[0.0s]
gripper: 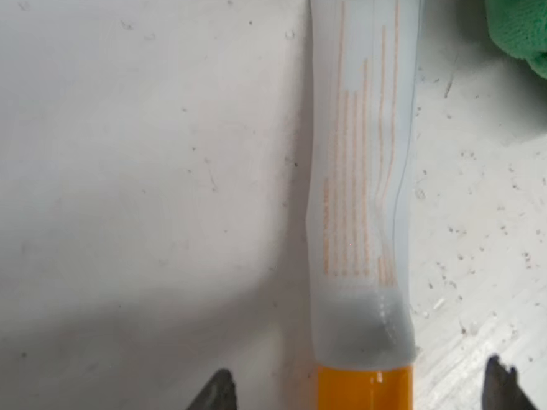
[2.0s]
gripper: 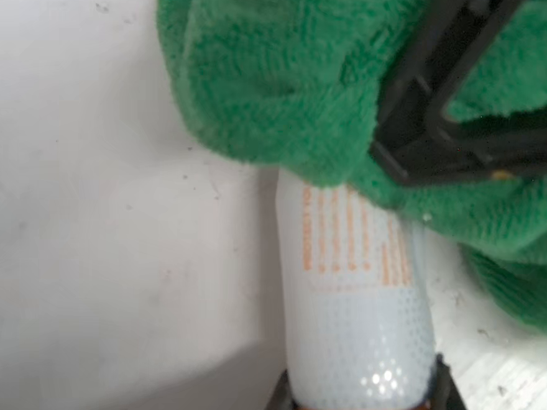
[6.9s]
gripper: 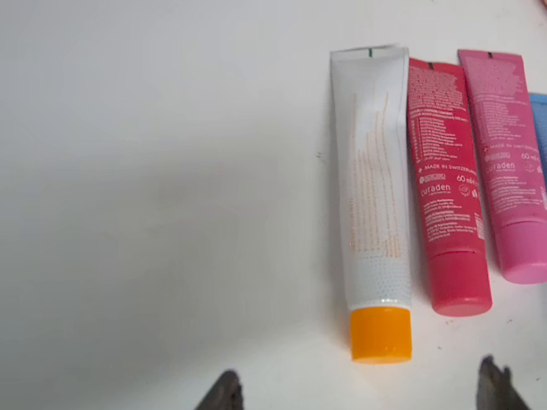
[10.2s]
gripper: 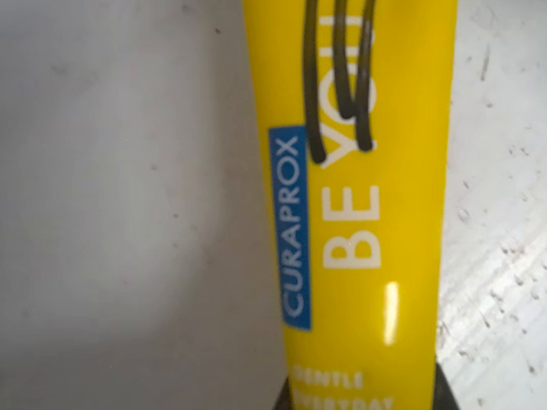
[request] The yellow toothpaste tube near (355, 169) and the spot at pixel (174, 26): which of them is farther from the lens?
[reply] The spot at pixel (174, 26)
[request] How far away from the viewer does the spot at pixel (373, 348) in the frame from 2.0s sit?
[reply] Approx. 8.3 cm
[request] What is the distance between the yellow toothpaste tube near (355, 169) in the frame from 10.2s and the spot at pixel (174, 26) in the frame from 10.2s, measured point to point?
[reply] Approx. 7.5 cm
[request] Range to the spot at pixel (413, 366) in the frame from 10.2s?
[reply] Approx. 7.3 cm
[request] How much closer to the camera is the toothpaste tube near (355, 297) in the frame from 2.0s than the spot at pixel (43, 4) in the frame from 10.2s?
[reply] 3.4 cm
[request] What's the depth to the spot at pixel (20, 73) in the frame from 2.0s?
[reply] Approx. 11.9 cm
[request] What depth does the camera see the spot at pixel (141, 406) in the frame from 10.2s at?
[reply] Approx. 12.0 cm
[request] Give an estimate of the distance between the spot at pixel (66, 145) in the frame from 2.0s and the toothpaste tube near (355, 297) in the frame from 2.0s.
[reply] Approx. 8.0 cm
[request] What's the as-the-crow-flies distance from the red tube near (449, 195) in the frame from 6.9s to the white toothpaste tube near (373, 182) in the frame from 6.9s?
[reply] Approx. 4.0 cm
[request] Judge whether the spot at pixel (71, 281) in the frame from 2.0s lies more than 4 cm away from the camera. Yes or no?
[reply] Yes
